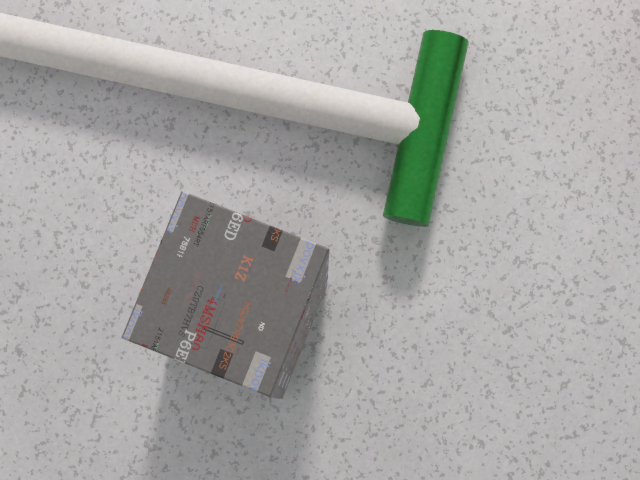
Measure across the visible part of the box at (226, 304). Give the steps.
True size: about 6.9 cm
Opposite edges: (201, 369), (259, 222)
Size in pixels = sqrt((259 - 201)^2 + (369 - 222)^2) = 158 px
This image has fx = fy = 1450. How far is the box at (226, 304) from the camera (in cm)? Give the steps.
Distance from the camera = focal length * true size / size in pixels = 1450 * 6.9 / 158 = 63.3 cm
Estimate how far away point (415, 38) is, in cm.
85.2
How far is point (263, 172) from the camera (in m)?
0.84
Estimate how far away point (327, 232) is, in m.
0.84
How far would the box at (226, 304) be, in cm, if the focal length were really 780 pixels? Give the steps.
Distance from the camera = focal length * true size / size in pixels = 780 * 6.9 / 158 = 34.1 cm
